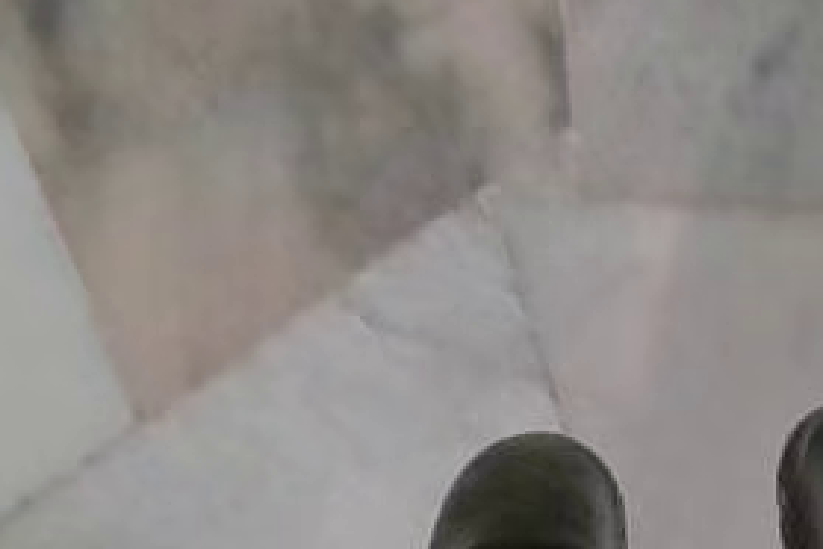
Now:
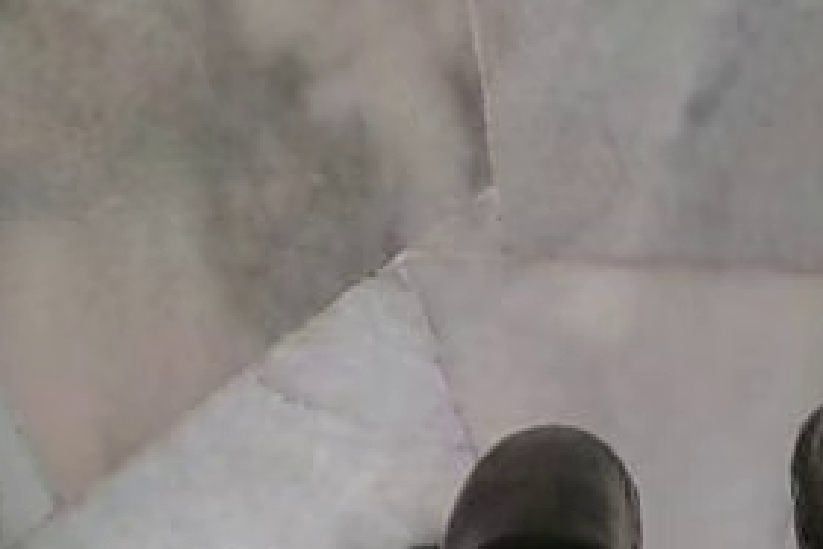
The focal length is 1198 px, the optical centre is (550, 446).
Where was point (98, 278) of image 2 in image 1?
[194, 204]
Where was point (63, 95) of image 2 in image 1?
[172, 35]
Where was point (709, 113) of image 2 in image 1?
[775, 68]
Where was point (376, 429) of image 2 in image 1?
[453, 353]
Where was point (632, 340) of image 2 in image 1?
[701, 275]
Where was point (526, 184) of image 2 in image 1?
[604, 128]
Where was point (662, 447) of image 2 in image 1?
[727, 377]
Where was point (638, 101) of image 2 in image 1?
[710, 56]
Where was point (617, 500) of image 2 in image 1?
on the gripper
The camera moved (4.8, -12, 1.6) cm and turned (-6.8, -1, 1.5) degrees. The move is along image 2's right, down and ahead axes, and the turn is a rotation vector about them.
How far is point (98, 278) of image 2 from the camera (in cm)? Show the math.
In image 1: (194, 204)
Lens distortion: small
With the camera's turn undone = (194, 204) rotated by (6.8, 1, -1.5) degrees = (198, 63)
Parallax in y = 63 - 278 = -215 px
Pixels from centre = 63 - 446 = -383 px
Depth = (focal length * move down - pixels from centre * move ahead) / parallax = (1198 * (-12) - (-383) * 1.6) / (-215) = (-14376 - (-612.8)) / (-215) = -13763.2 / (-215) = 64.0 cm
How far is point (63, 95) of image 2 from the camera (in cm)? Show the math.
In image 1: (172, 35)
Lens distortion: small
With the camera's turn undone = (172, 35) rotated by (6.8, 1, -1.5) degrees = (164, -118)
Parallax in y = -118 - 95 = -213 px
Pixels from centre = -118 - 446 = -564 px
Depth = (focal length * move down - pixels from centre * move ahead) / parallax = (1198 * (-12) - (-564) * 1.6) / (-213) = (-14376 - (-902.4)) / (-213) = -13473.6 / (-213) = 63.3 cm
